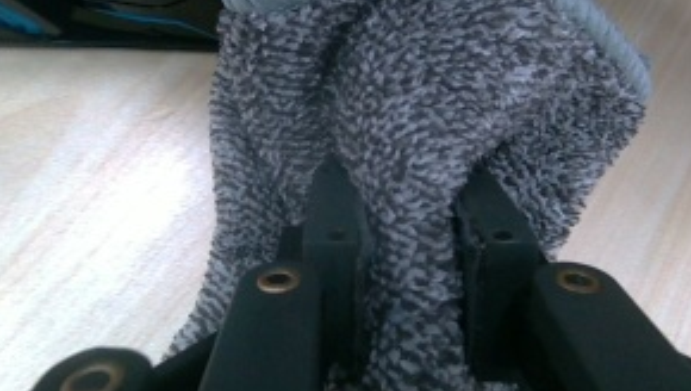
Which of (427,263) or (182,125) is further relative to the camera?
(182,125)

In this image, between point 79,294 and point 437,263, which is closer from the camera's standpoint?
point 437,263

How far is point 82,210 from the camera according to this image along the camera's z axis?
0.108 metres

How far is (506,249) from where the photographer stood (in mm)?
69

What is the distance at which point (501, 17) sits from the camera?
0.250 feet

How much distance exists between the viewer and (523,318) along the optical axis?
0.233 feet

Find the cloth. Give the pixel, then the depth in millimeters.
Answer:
(439, 84), 77 millimeters

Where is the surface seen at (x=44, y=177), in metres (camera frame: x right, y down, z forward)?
(-0.063, -0.004, 0.108)

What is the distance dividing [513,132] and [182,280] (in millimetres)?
70

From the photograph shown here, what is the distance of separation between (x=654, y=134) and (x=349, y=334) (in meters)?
0.121

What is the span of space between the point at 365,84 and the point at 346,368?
0.138 feet

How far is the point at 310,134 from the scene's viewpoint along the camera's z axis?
0.088 meters

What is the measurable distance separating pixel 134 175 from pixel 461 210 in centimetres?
7.2

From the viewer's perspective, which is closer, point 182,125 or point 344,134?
point 344,134

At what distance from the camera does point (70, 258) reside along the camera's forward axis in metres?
0.105

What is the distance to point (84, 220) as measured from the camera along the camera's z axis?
108 millimetres

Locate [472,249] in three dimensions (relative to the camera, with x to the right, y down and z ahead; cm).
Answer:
(1.8, 0.7, 7.2)

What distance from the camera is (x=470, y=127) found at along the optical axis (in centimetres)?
7.8
